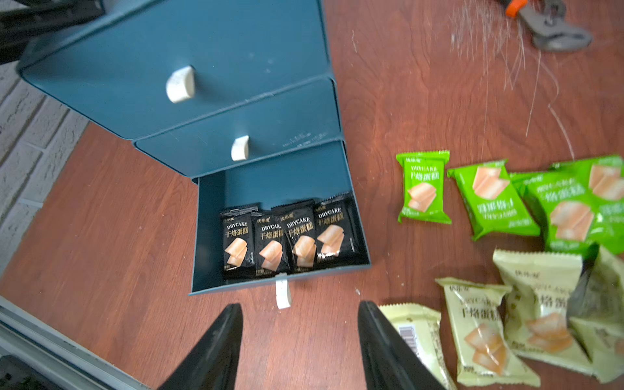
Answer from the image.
Q1. In the camera image, the black cookie packet located at column 295, row 214 is present on which side of the green cookie packet located at column 423, row 164: left or right?
A1. left

Q2. To guard the black cookie packet located at column 295, row 214 against a sideways collision with the green cookie packet located at column 423, row 164, on which side of the black cookie packet located at column 295, row 214 should a bumper go, left or right?
A2. right

